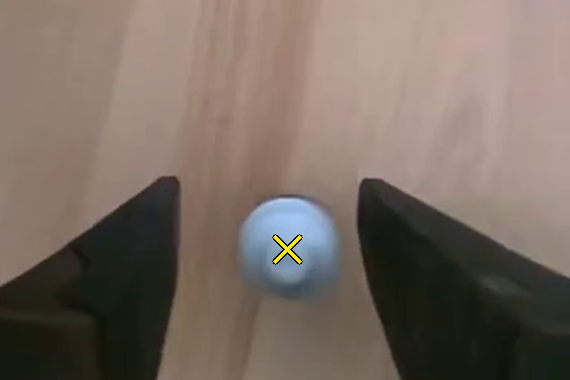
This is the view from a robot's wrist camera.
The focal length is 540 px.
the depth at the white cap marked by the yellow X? 91 mm
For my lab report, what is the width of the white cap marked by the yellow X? 18 mm
